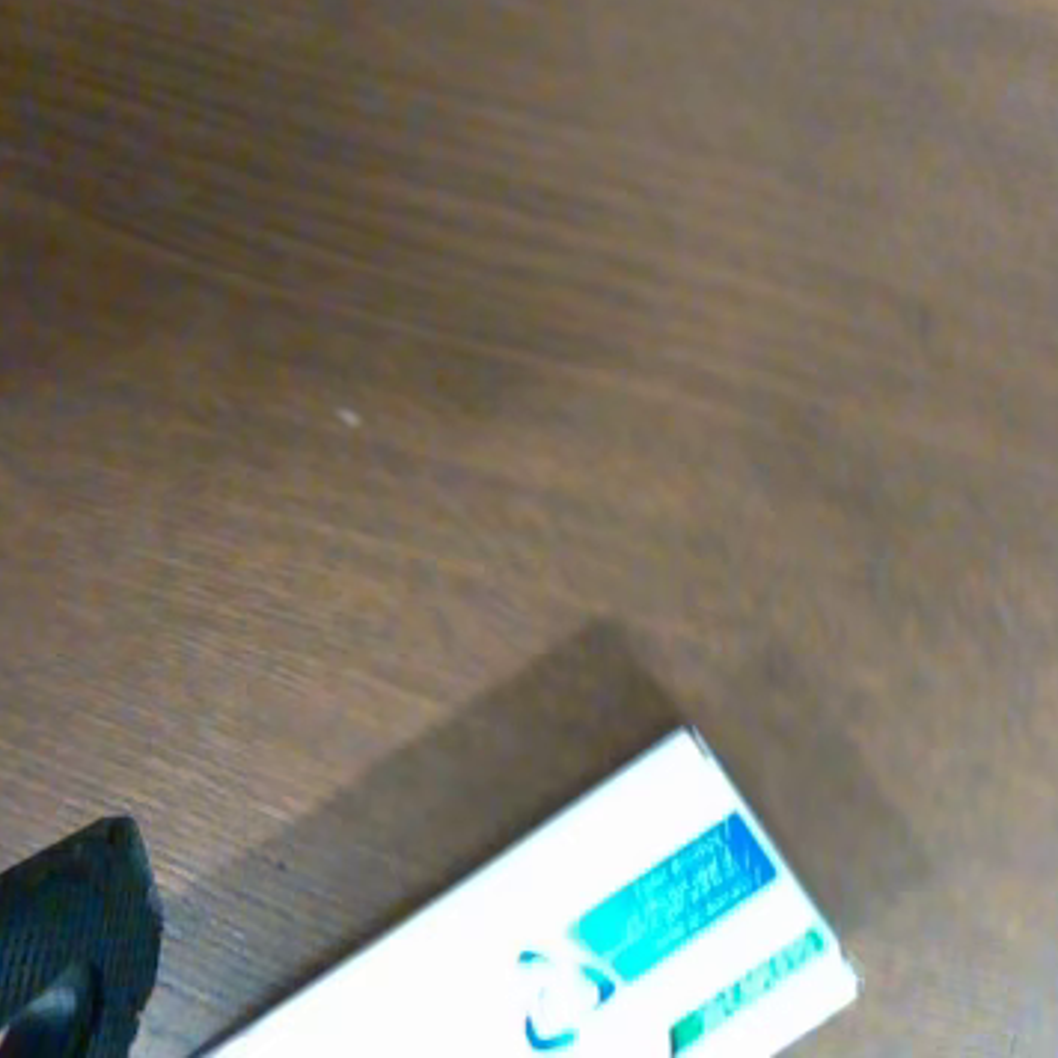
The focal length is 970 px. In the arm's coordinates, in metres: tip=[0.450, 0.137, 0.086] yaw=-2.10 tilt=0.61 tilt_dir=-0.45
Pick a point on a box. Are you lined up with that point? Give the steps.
Box: pixel (631, 940)
Spot straight below the gripper: (647, 783)
Error right in the image ~ -0.002 m
Error up in the image ~ -0.027 m
Image right, in the arm's axes = (cos(yaw), sin(yaw)) = (cos(-2.10), sin(-2.10)) = (-0.505, -0.863)
Image up, in the arm's axes = (-sin(yaw), cos(yaw)) = (0.863, -0.505)
Move = error right * image right + error up * image up = -0.002 * (-0.505, -0.863) + (-0.027) * (0.863, -0.505) = (-0.022, 0.015) m
New position = tip + move = (0.450, 0.137) + (-0.022, 0.015) = (0.428, 0.152) m
Length of the move = sqrt((-0.022)**2 + 0.015**2) = 0.027 m
Lined up (within 0.02 m)? 0.027 >= 0.02, so no
